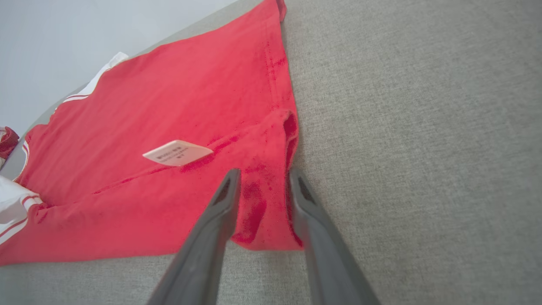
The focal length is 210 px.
Query: Tell me the distance from the viewpoint to the small white label at (178, 153).
Result: Its depth is about 144 mm.
Query: Are the camera and the surface at (137, 222) separated by more than 200 mm? (yes/no)
Result: No
Query: I need to know which is nearer the camera, the surface at (281, 149) or the surface at (386, 293).
Result: Looks like the surface at (386, 293).
Query: Which of the surface at (58, 136) and the surface at (459, 200) is at the front, depth-wise?
Result: The surface at (459, 200) is nearer.
Query: Camera-to-surface at (405, 45) range?
Result: 146 mm.
Query: What's the depth of the surface at (319, 84) in this frame?
Result: The surface at (319, 84) sits about 158 mm away.
Query: How far would I have to move to get from the surface at (459, 200) to the small white label at (178, 153) in a straight line?
Result: Around 157 mm, point to point.
